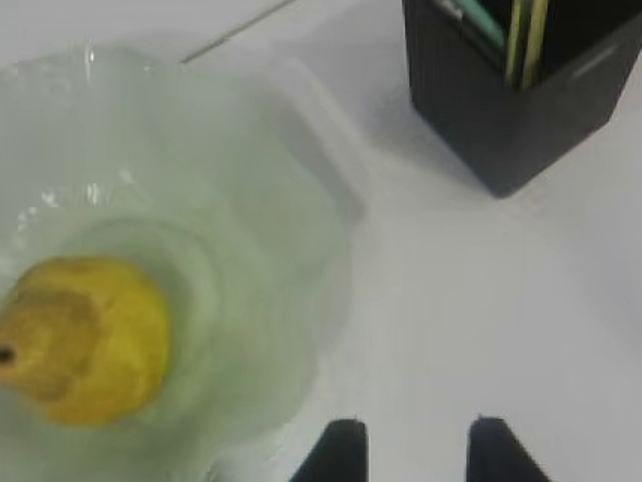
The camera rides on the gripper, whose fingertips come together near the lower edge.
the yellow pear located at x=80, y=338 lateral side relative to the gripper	Left
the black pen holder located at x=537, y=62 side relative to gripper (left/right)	Right
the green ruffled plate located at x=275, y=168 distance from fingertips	227 millimeters
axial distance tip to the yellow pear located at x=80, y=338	155 millimeters
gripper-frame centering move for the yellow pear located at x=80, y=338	Left: 127 millimeters, down: 51 millimeters
